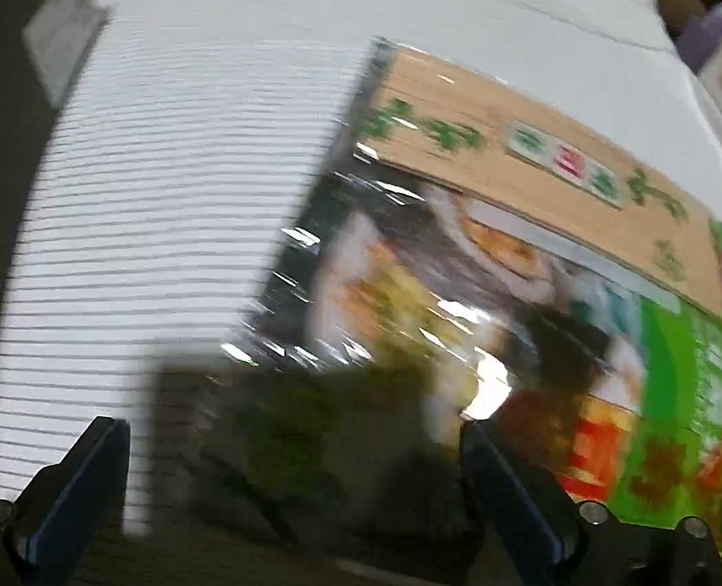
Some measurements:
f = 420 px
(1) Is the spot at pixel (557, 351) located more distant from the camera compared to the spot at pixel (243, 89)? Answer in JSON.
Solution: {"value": false}
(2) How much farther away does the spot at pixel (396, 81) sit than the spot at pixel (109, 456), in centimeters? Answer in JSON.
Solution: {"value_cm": 10.0}
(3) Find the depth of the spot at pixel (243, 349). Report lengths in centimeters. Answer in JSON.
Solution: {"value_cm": 12.5}
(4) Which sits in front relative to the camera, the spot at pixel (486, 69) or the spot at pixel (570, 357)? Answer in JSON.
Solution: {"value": "spot at pixel (570, 357)"}
